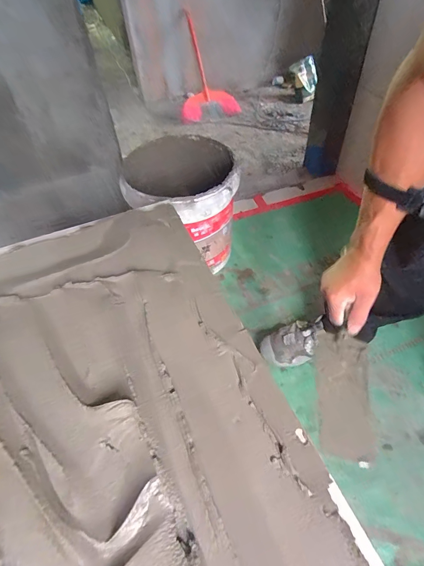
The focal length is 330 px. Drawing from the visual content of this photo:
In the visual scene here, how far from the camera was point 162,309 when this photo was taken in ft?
1.749

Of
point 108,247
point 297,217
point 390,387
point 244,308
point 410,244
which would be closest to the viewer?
point 410,244

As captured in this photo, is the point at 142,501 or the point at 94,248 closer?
the point at 142,501

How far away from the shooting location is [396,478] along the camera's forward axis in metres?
0.732

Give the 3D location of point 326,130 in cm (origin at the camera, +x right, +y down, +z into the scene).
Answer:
(49.7, -66.8, 134.4)

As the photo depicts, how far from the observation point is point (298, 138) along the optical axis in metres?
1.640

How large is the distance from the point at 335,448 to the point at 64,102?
96.3 centimetres

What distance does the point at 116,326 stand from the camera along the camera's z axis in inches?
20.30

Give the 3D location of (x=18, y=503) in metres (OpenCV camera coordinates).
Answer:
(-0.201, 0.226, 0.384)

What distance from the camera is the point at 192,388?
45.3 centimetres

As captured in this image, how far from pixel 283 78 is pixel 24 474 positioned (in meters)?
2.253

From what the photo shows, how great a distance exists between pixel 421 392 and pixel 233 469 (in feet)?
2.210

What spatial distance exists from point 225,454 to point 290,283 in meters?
0.724

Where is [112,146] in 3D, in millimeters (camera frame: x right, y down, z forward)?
(-291, -404, 939)

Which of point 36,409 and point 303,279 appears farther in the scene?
point 303,279

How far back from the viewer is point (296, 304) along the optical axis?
100.9 cm

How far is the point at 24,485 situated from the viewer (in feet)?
1.293

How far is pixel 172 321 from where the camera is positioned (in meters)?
0.521

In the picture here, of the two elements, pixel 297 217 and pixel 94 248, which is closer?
pixel 94 248

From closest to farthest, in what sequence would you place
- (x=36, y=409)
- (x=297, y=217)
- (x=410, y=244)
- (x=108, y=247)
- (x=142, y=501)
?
(x=142, y=501)
(x=36, y=409)
(x=410, y=244)
(x=108, y=247)
(x=297, y=217)

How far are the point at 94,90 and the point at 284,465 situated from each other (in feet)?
3.152

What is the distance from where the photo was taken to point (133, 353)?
19.23 inches

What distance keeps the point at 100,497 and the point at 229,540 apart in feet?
0.479
